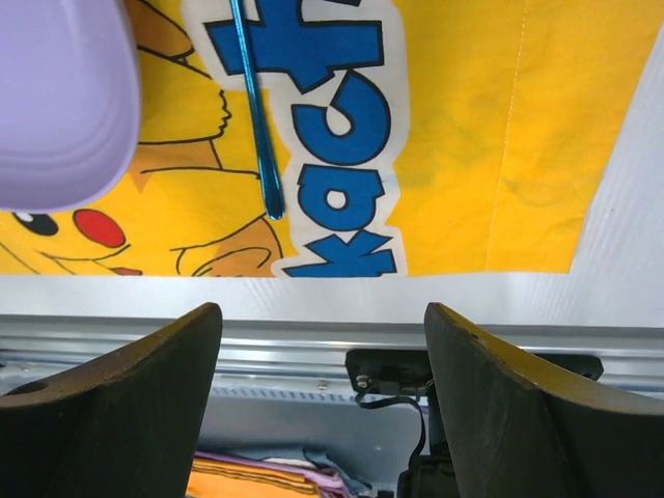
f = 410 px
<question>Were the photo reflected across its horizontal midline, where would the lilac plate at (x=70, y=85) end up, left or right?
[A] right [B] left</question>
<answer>[B] left</answer>
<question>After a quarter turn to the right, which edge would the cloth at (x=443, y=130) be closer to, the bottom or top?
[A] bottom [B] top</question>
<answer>[A] bottom</answer>
